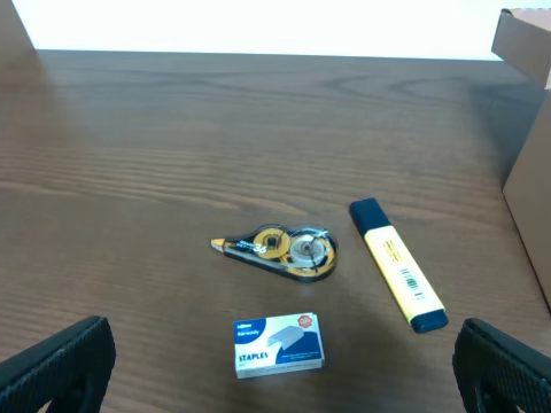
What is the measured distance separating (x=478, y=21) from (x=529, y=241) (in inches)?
14.78

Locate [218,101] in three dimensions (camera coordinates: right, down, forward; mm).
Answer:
(-73, -134, 479)

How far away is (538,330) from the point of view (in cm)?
23.6

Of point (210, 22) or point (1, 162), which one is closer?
point (1, 162)

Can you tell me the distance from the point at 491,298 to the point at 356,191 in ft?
0.460

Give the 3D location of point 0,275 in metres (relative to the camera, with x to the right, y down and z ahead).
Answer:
(-0.212, 0.054, 0.288)

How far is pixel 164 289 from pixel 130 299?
0.97 inches

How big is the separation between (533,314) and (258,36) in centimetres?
50.6

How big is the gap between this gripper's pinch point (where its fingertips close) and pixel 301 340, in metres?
0.137

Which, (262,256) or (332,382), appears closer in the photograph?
(332,382)

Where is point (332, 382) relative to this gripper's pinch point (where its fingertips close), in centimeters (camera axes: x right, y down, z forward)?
(3.3, 7.0, 12.4)

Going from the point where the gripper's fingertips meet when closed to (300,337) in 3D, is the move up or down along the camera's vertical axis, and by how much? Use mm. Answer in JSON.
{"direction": "down", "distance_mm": 46}

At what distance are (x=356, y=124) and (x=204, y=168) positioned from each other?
0.179 meters

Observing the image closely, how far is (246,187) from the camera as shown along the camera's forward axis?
35.2 cm

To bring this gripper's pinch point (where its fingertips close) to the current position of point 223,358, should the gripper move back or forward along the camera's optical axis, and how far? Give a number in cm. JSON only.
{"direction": "forward", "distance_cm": 13.8}

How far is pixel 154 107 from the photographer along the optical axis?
0.475 m

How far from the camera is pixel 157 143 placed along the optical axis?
1.355 feet

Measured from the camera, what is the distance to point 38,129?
1.470ft

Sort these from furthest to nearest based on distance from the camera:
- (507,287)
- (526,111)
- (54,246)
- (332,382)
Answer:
1. (526,111)
2. (54,246)
3. (507,287)
4. (332,382)

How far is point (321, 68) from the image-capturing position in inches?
21.18

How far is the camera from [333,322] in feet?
0.810

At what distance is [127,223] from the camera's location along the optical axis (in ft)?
1.067

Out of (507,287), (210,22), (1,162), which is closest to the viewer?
(507,287)

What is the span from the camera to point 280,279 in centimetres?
27.4

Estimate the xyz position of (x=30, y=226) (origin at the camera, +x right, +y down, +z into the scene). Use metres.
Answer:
(-0.215, 0.018, 0.327)

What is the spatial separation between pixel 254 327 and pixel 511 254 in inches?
8.06

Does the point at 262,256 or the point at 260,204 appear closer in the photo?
the point at 262,256
